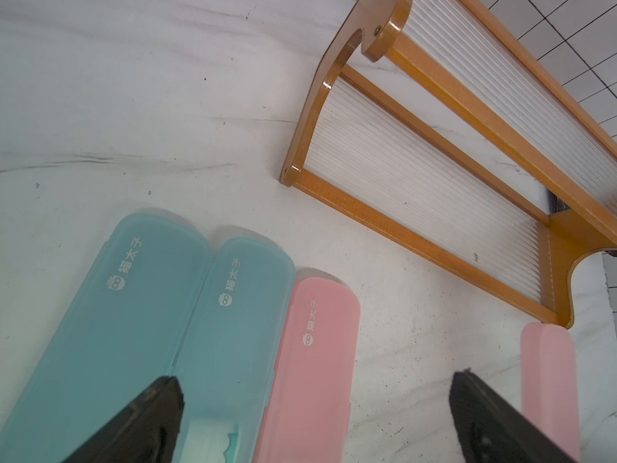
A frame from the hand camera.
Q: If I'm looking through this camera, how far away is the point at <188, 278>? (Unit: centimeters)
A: 22.8 cm.
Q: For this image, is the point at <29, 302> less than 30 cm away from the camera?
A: Yes.
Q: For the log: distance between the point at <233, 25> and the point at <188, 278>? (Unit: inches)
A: 10.7 in.
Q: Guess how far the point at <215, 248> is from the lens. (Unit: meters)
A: 0.258 m.
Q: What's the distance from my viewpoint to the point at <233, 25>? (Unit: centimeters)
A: 32.2 cm.
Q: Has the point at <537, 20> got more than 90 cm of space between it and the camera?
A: No.
